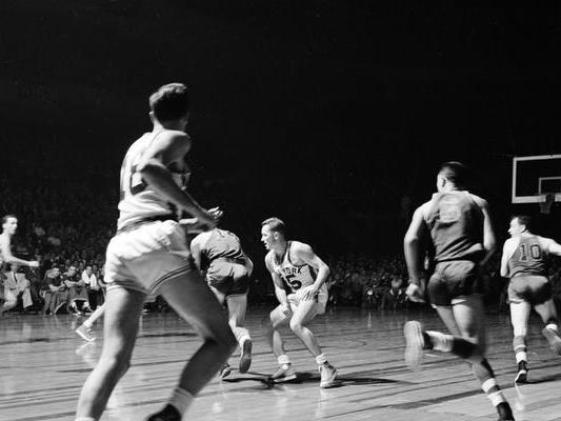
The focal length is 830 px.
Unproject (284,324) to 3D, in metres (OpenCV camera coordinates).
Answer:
(0.04, 1.17, 8.47)

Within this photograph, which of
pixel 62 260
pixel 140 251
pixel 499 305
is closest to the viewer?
pixel 140 251

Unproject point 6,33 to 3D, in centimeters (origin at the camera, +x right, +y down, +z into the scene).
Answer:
(-830, -538, 2487)

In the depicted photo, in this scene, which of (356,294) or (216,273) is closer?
(216,273)

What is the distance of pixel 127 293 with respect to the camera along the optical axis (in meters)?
3.85

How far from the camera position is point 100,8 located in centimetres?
2403

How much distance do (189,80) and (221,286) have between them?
69.7 ft

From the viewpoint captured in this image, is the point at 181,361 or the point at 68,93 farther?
the point at 68,93

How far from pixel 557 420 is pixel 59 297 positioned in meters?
17.3

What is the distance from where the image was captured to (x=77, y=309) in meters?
21.7

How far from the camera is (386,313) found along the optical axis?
24656 mm

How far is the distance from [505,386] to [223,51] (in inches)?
842

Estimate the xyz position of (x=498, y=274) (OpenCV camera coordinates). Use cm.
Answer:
(740, 217, 2845)

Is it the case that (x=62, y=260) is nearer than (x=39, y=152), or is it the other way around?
(x=62, y=260)

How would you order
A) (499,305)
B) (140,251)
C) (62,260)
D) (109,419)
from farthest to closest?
(499,305) > (62,260) > (109,419) > (140,251)

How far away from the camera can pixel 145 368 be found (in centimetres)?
926

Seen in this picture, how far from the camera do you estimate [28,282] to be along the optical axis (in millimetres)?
21192

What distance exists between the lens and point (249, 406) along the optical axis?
667 centimetres

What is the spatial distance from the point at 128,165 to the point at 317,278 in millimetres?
4725

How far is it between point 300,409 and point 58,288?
1580 cm

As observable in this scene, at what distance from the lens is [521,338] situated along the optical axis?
29.0 ft

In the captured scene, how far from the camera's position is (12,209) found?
25984 millimetres

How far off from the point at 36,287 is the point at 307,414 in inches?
660
